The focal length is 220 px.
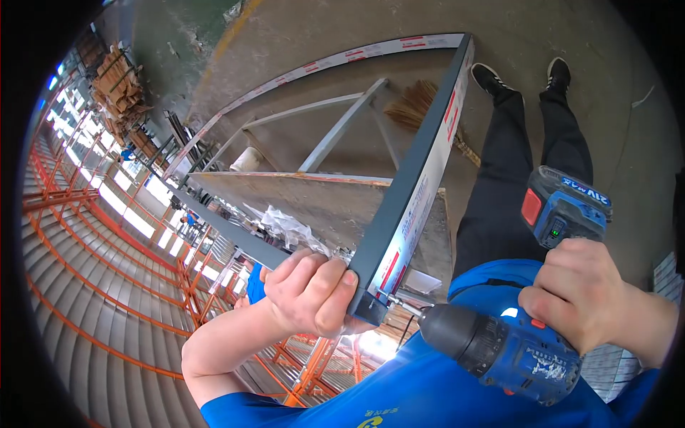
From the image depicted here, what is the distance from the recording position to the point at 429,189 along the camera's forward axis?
0.856 feet

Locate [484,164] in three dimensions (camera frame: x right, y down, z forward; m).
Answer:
(0.391, -0.182, 0.576)

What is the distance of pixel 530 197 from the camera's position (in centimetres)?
18.2

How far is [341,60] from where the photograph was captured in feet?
3.081

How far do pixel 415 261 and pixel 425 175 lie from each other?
623 millimetres

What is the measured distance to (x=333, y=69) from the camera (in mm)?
1068

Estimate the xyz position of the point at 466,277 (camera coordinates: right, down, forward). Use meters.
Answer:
(0.232, 0.116, 0.417)

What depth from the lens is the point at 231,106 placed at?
185.6 cm

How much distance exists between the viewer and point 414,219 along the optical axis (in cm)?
23.5

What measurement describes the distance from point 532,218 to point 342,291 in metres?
0.217

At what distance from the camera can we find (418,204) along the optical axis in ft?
0.774

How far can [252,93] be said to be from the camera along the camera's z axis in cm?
149.4

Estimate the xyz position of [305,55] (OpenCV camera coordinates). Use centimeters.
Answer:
(-31.7, -102.3, 102.1)

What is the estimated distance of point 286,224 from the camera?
113.5 centimetres
